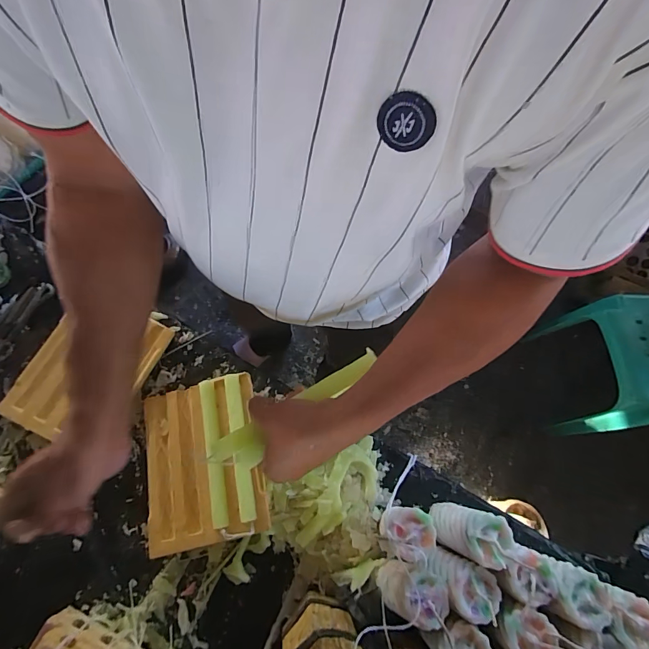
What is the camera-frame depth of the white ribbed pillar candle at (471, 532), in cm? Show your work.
Opposite edges: (429, 515), (515, 543)
Real span across the view ≈ 11.4 cm
Span in the image = √((515 - 429)² + (543 - 515)²) = 90 px
Focal length ≈ 370 px
Depth = focal length × real span / span in the image = 370 × 11.4 / 90 = 46.9 cm
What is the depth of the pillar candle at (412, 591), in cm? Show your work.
Opposite edges: (377, 570), (447, 615)
Real span across the view ≈ 9.8 cm
Span in the image = √((447 - 377)² + (615 - 570)²) = 83 px
Depth = focal length × real span / span in the image = 370 × 9.8 / 83 = 43.7 cm
